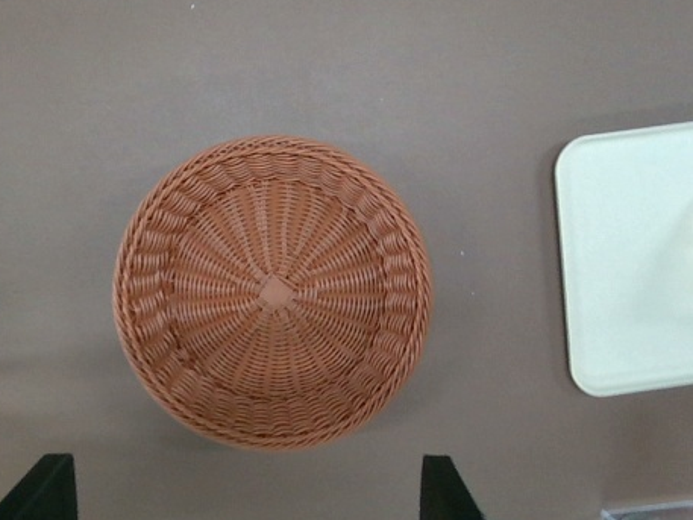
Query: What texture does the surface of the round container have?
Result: A woven, wicker-like texture
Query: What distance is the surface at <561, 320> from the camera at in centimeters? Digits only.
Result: 62.3
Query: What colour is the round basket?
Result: The round basket is orange-brown.
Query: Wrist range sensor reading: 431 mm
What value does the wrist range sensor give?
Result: 431 mm
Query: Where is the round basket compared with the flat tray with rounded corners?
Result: The round basket is to the left of the tray.
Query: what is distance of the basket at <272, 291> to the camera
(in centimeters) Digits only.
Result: 57.5
